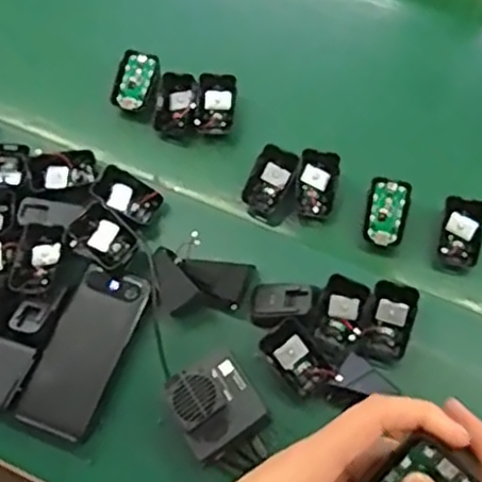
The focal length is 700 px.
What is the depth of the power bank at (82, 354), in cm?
66.0
